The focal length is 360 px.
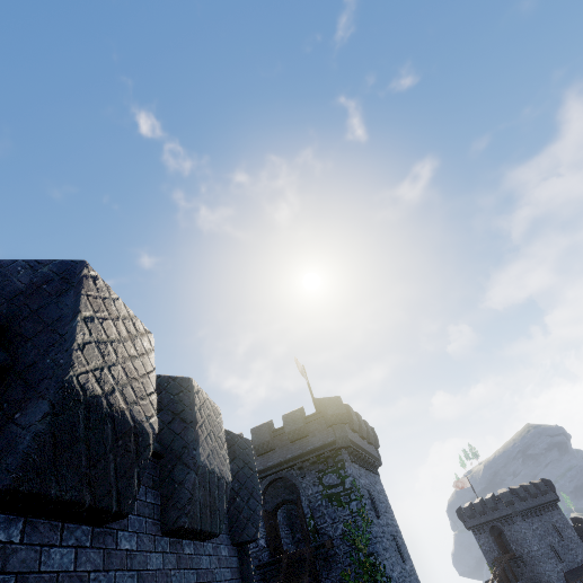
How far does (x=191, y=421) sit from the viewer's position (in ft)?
15.2

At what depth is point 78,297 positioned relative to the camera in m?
2.80

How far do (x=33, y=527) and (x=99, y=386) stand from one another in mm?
957

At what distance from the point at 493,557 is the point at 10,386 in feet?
246

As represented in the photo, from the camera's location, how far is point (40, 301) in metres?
2.80

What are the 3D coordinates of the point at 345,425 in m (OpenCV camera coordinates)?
(3.61, 9.18, 24.46)

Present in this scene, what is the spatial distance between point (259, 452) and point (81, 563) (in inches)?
919

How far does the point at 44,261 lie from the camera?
3105 millimetres

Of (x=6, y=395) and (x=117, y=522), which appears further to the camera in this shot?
(x=117, y=522)

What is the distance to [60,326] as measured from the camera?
2.61 meters

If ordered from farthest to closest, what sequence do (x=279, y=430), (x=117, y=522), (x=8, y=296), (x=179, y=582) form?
(x=279, y=430) > (x=179, y=582) > (x=117, y=522) > (x=8, y=296)

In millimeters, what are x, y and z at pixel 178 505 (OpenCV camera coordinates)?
(-1292, 2455, 4042)

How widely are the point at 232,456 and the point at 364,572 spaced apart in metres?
17.7

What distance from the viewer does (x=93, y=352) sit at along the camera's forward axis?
8.96 ft

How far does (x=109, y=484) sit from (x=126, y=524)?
0.95 m

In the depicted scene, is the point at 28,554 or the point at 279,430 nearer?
the point at 28,554

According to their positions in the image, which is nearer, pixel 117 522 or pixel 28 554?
pixel 28 554

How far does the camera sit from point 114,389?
2.87 meters

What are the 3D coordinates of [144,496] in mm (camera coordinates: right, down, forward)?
(-1588, 2227, 3816)

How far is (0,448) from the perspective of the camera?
2.10 m

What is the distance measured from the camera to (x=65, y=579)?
246 centimetres

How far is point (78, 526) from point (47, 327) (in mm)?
1567

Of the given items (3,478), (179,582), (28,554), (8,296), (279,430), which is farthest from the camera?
(279,430)
